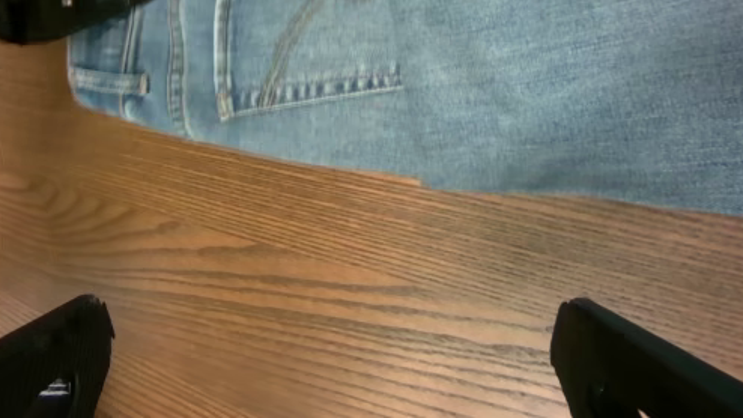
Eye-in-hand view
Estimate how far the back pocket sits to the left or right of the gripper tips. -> Left 17 mm
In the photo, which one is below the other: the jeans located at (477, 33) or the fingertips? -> The fingertips
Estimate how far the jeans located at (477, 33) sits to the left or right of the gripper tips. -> Right 67 mm
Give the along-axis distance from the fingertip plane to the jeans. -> 155 mm
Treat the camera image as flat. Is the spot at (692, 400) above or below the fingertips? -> Below
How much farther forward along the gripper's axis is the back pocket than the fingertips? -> 211 mm
